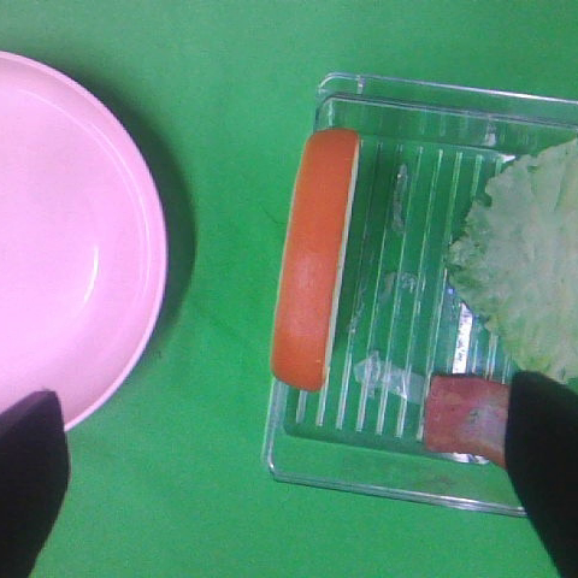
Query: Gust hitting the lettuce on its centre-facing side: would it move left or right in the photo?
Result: right
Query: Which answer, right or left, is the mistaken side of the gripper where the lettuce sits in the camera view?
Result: left
